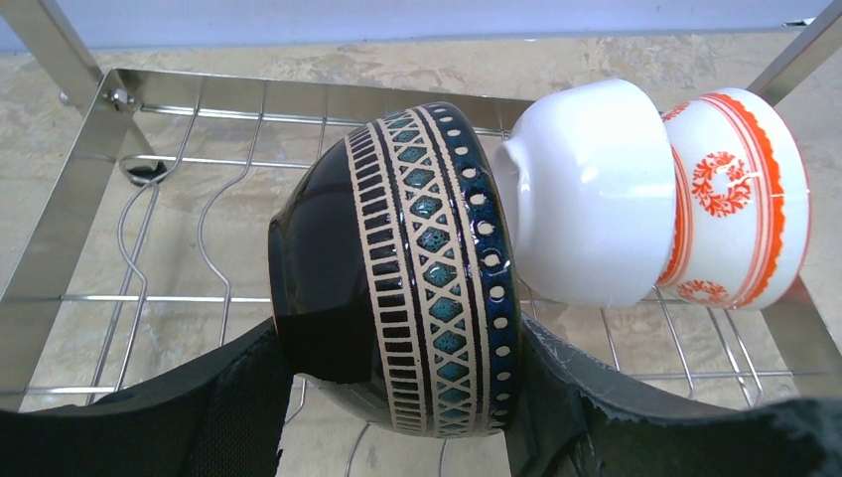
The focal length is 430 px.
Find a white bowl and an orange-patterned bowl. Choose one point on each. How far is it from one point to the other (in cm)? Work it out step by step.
White bowl: at (583, 169), depth ≈ 16.7 cm
Orange-patterned bowl: at (738, 253), depth ≈ 17.9 cm
Offset across the image ≈ 7.8 cm
Depth offset = 17.9 - 16.7 = 1.2 cm
Total distance = √(offset across the image² + depth offset²) = √(7.8² + 1.2²) = 7.9 cm
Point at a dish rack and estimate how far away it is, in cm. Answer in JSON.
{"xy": [223, 136], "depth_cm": 31.0}
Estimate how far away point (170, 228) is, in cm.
26.7
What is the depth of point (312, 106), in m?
0.255
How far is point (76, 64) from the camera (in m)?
0.202
